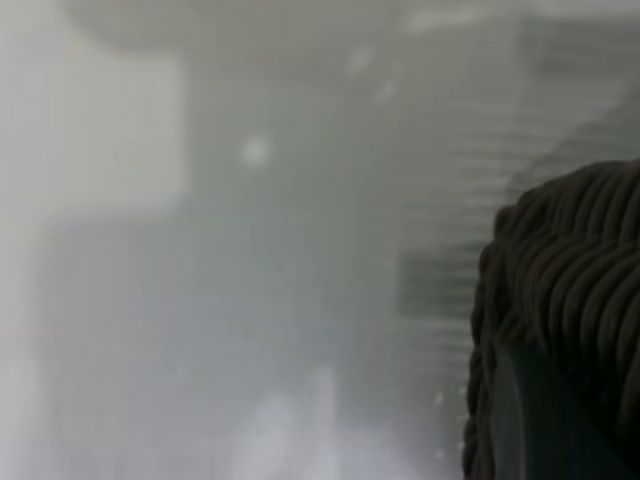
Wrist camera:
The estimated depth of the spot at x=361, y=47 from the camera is 18.5 cm.
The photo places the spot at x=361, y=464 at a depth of 22.3 cm.
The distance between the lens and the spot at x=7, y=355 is 18.8 cm.
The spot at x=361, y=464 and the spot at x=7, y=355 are 12.4 cm apart.
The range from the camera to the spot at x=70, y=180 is 17.8 cm.
